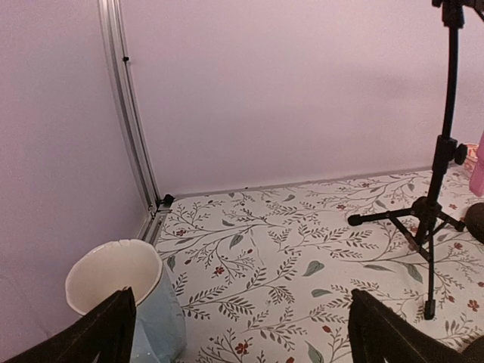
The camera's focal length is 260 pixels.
Distance, please: fingertips to the tripod stand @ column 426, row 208. Roughly is fine. Spell it out.
eleven inches
Test item: indicate whether the light blue cup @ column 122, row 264 is located left or right of the gripper.
left
How far is it, along the gripper's heading, from the fingertips to the light blue cup? Roughly is fine. Spell it out.
three inches
